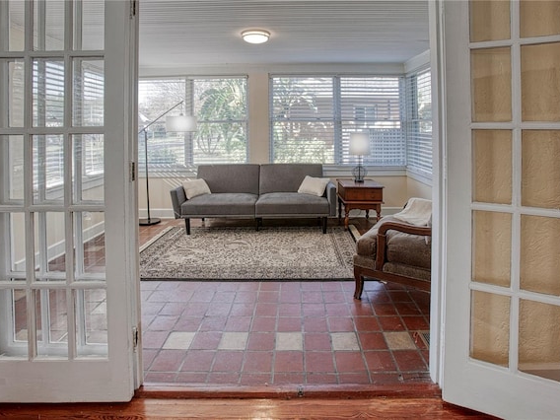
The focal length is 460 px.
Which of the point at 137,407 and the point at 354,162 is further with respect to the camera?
the point at 354,162

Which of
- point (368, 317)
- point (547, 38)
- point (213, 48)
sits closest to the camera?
point (547, 38)

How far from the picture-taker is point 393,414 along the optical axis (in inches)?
78.1

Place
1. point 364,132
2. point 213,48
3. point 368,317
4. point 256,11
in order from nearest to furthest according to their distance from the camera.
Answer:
point 368,317
point 256,11
point 213,48
point 364,132

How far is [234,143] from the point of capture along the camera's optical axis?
22.8ft

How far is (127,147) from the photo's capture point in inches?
78.0

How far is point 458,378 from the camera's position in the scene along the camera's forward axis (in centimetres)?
203

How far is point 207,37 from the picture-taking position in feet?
16.7

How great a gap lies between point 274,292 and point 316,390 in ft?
4.96

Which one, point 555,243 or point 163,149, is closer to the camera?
point 555,243

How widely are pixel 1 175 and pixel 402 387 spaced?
6.83ft

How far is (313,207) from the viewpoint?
19.1 feet

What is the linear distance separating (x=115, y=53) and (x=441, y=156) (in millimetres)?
1485

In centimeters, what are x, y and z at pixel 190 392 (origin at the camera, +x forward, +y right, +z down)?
(213, -42, 85)

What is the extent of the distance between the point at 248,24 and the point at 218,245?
7.90ft

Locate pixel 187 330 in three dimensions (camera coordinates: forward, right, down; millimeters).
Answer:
(2903, -588, 770)

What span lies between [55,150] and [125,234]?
482 millimetres

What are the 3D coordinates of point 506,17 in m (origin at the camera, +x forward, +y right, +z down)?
(1.86, 0.92, -0.78)

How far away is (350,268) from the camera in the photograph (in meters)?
4.24

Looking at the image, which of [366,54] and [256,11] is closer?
[256,11]

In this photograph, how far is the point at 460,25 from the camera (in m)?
1.91

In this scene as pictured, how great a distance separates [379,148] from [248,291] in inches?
161

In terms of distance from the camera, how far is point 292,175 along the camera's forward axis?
6.56 metres
